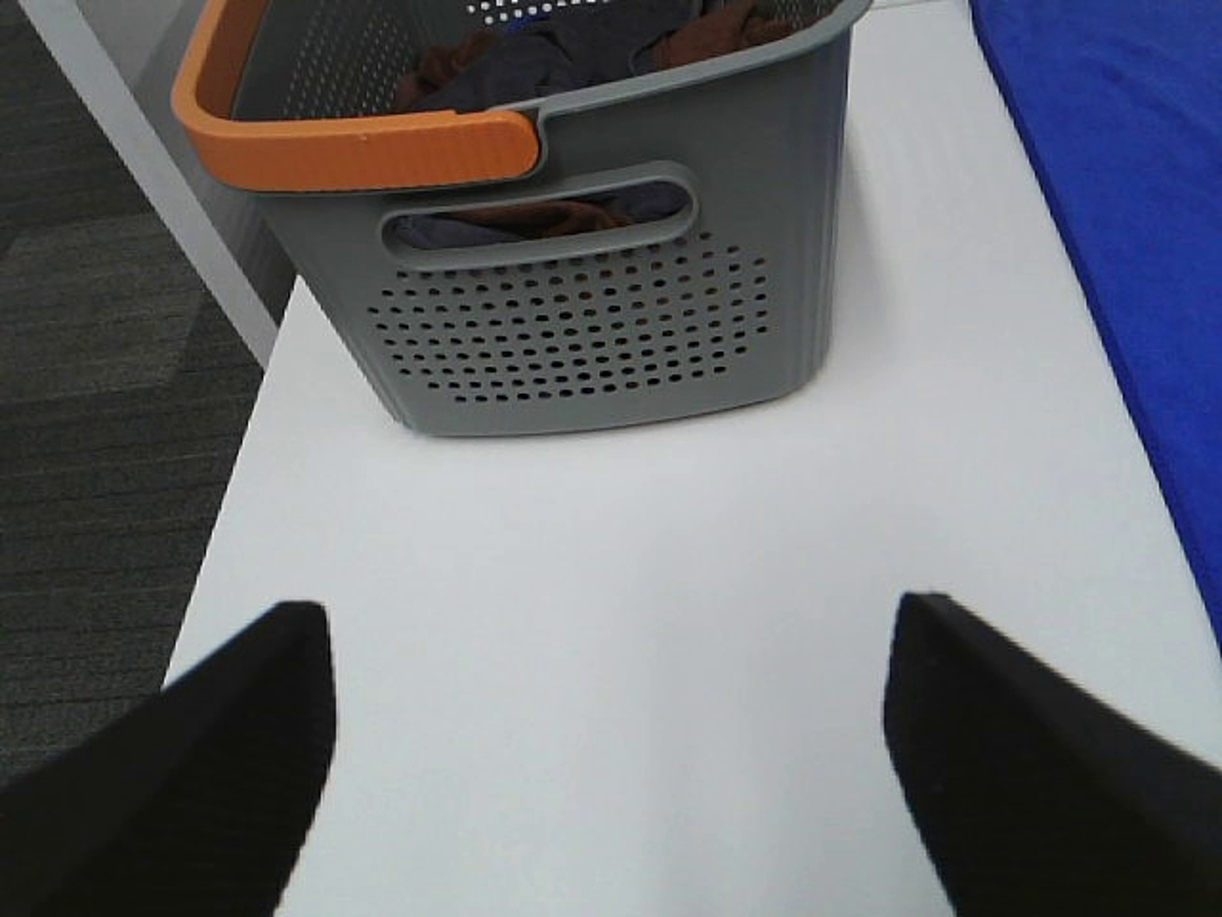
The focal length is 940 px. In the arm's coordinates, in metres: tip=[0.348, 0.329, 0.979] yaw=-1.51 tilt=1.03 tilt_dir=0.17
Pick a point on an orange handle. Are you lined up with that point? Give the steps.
Orange handle: at (346, 144)
Spot straight below the gripper: below the image
Error right in the image ≈ -0.101 m
Error up in the image ≈ 0.221 m
Image right, in the arm's axes = (cos(yaw), sin(yaw)) = (cos(-1.51), sin(-1.51)) = (0.061, -0.998)
Image up, in the arm's axes = (-sin(yaw), cos(yaw)) = (0.998, 0.061)
Move = error right × image right + error up × image up = -0.101 × (0.061, -0.998) + 0.221 × (0.998, 0.061) = (0.214, 0.114) m
Target = tip + move = (0.348, 0.329) + (0.214, 0.114) = (0.562, 0.443) m
Distance to move = √(0.214² + 0.114²) = 0.242 m
Lined up (within 0.02 m)? 0.242 ≥ 0.02, so no
